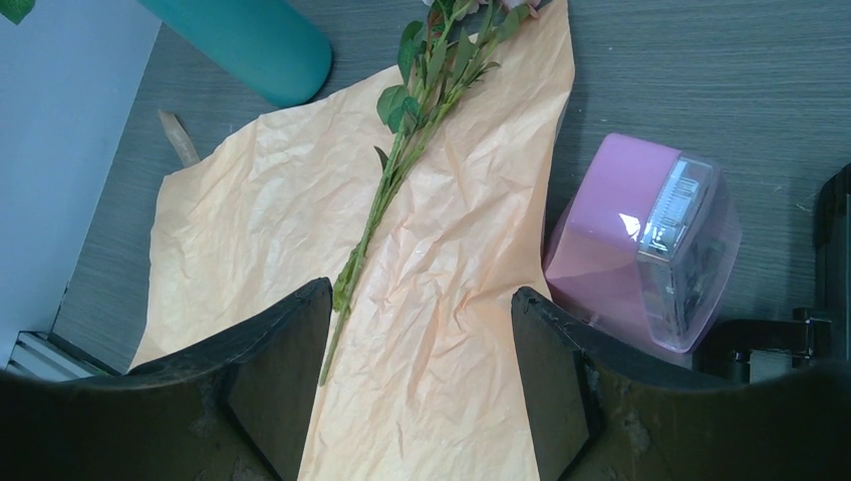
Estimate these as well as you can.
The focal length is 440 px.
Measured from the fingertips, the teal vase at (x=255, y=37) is 37cm away.
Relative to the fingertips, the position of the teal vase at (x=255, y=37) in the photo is higher.
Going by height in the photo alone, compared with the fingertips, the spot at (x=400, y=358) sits lower.
